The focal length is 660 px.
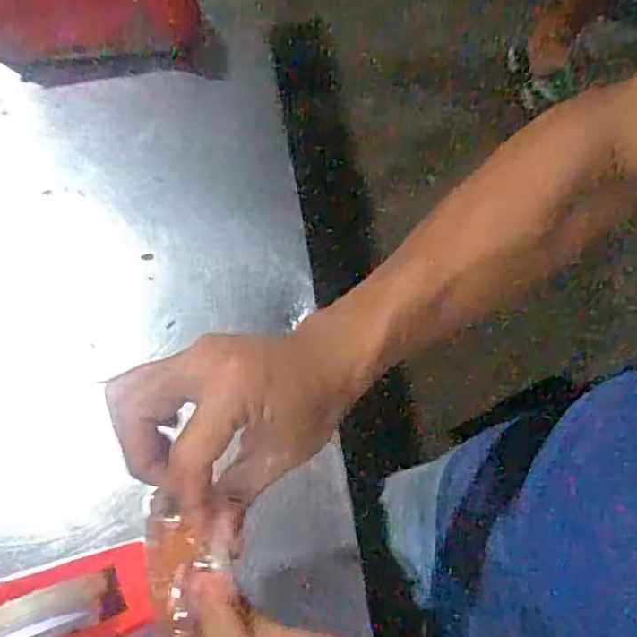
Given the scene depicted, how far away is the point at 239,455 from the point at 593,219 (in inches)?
8.08

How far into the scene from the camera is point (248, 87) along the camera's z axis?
646mm

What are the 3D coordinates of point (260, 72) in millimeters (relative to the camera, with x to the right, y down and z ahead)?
(-58, -224, 638)

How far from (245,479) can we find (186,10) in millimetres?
482

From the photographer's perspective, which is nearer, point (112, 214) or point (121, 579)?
point (121, 579)

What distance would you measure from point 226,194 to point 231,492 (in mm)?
361

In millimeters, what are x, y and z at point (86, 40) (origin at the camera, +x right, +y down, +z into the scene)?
(-218, -255, 621)

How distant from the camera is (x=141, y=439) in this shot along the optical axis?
300 mm

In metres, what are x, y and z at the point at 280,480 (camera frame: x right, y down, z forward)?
(-0.020, 0.081, 0.321)

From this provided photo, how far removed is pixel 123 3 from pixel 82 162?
0.141 m

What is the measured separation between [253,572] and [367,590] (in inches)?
2.43

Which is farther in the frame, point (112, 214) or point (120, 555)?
point (112, 214)

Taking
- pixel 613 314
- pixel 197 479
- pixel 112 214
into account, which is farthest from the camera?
pixel 112 214

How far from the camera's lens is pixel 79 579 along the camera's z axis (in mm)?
399

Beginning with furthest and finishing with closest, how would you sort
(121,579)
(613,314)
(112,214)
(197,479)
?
(112,214)
(121,579)
(613,314)
(197,479)

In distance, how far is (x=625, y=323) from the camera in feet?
1.133

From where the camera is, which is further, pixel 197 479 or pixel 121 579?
pixel 121 579

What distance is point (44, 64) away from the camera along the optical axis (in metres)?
0.626

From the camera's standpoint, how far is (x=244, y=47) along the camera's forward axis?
25.12 inches

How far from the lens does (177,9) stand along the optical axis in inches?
24.41

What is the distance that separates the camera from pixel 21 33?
1.978 feet

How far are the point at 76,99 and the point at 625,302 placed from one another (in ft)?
1.624

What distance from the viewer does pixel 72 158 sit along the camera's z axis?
0.603 meters
